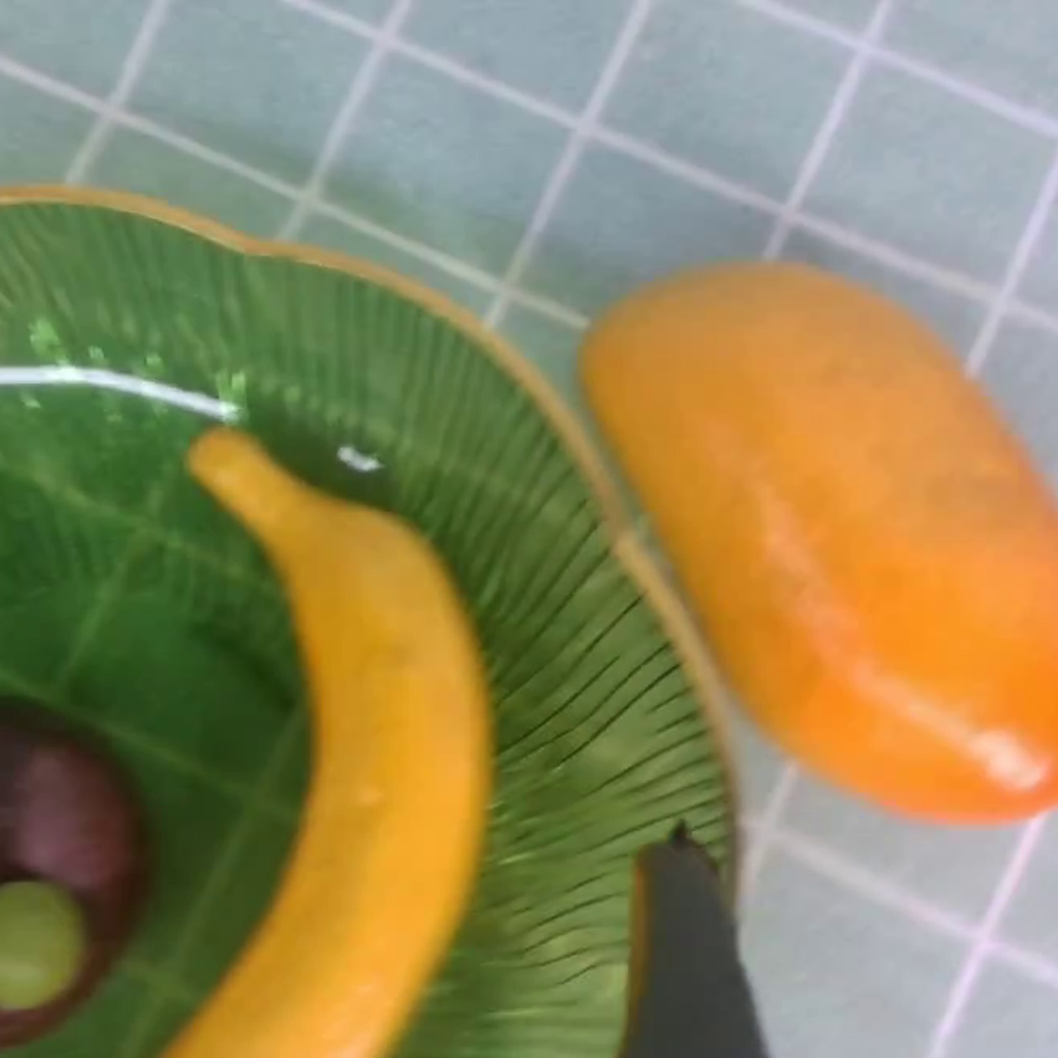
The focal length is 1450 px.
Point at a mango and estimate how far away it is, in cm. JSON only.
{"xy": [852, 542], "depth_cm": 25.8}
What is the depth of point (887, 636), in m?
0.256
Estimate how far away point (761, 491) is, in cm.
26.2
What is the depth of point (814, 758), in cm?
26.1
